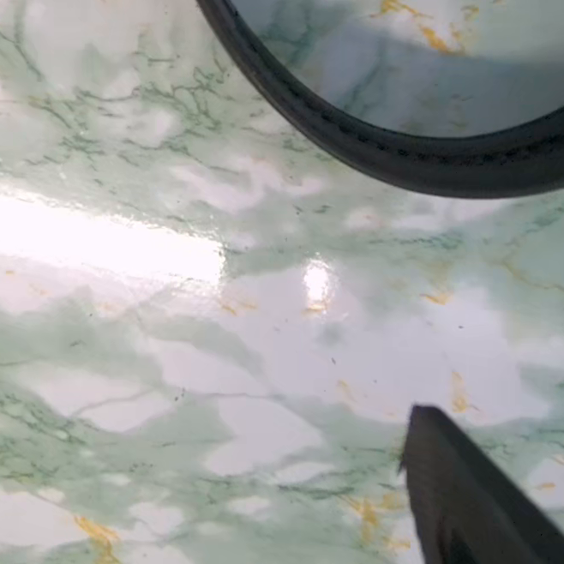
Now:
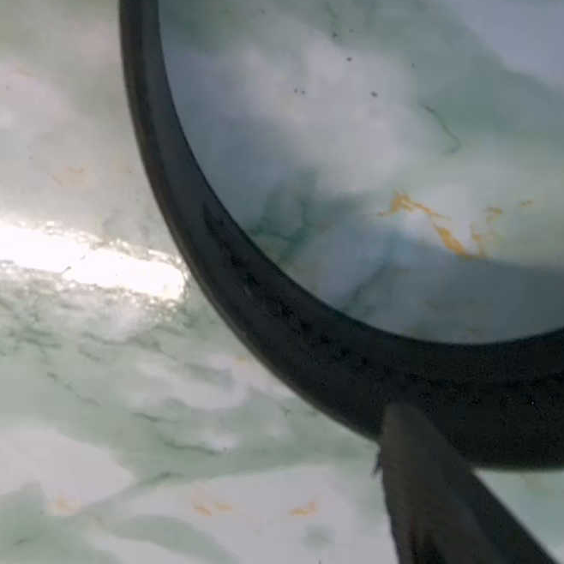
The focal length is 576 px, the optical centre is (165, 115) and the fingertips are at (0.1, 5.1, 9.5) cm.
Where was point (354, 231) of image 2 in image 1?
[350, 34]
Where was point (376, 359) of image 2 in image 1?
[372, 138]
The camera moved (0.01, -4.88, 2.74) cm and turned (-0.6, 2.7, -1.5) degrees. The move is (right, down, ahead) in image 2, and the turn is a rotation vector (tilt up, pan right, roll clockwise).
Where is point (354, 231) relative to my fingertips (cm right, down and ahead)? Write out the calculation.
In image 1: (350, 34)
Lens distortion: small
With the camera's turn undone = (350, 34) rotated by (0.6, -2.7, 1.5) degrees = (323, 33)
Shift in y = 33 - 231 = -198 px
Pixels from centre = 33 - 115 = -82 px
Depth = (focal length * move down - pixels from centre * move ahead) / shift = (576 * (-4.88) - (-82) * 2.74) / (-198) = (-2810.88 - (-224.68)) / (-198) = -2586.2 / (-198) = 13.1 cm
Right of the camera = (x - centre x) * depth / focal length = (354 - 165) * 13.1 / 576 = 4.3 cm
Down from the camera = (y - centre y) * depth / focal length = (231 - 115) * 13.1 / 576 = 2.6 cm
Offset = (right, down, depth) - fingertips = (4.3, 2.6, 13.1) - (0.1, 5.1, 9.5) = (4.2, -2.5, 3.6) cm
Between the fingers? no
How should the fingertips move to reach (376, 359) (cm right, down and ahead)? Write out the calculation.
In image 1: (372, 138)
Lens distortion: small
With the camera's turn undone = (372, 138) rotated by (0.6, -2.7, 1.5) degrees = (341, 137)
Shift in y = 137 - 359 = -222 px
Pixels from centre = 137 - 115 = 22 px
Depth = (focal length * move down - pixels from centre * move ahead) / shift = (576 * (-4.88) - 22 * 2.74) / (-222) = (-2810.88 - 60.28) / (-222) = -2871.16 / (-222) = 12.9 cm
Right of the camera: about 4.7 cm
Down from the camera: about 5.1 cm
Offset = (right, down, depth) - fingertips = (4.7, 5.1, 12.9) - (0.1, 5.1, 9.5) = (4.6, 0.0, 3.4) cm
Between the fingers? no
